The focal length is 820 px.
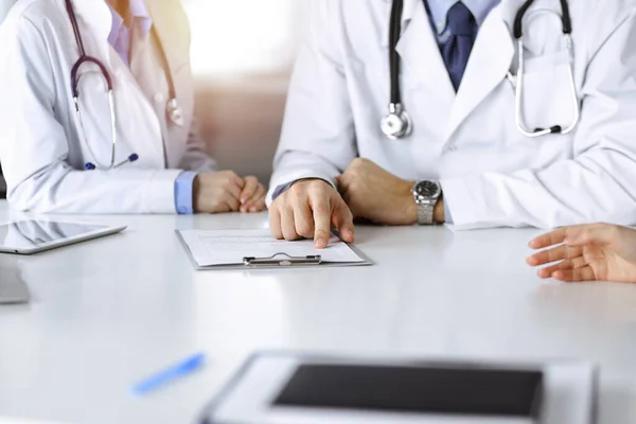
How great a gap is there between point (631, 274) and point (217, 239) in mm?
628

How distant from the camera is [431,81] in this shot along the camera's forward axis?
1696 mm

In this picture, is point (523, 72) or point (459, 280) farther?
point (523, 72)

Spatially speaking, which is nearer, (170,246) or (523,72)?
(170,246)

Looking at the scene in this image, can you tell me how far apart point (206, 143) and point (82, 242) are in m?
0.99

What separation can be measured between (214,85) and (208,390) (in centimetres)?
166

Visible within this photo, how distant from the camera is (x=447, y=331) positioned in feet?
2.72

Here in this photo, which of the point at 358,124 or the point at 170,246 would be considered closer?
the point at 170,246

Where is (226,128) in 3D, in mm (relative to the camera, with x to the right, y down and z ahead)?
(-252, -228, 2242)

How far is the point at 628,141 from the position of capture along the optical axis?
1.52 m

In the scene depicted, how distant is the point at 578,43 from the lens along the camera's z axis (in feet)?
5.30

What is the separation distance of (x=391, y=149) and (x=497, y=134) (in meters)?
0.23

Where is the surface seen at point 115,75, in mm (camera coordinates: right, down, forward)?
(-435, -292, 1750)

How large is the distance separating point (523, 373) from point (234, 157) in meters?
1.73

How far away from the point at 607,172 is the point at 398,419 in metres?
1.11

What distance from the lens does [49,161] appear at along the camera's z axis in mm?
1642

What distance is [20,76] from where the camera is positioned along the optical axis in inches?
63.6

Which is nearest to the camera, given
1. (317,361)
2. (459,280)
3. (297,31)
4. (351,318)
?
(317,361)

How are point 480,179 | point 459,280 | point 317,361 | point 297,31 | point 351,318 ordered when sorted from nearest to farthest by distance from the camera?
point 317,361 < point 351,318 < point 459,280 < point 480,179 < point 297,31

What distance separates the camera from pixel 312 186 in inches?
54.3

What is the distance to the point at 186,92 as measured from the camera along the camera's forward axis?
2014 mm

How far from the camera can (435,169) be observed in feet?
5.65

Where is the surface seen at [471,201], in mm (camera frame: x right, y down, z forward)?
(278, -18, 1481)
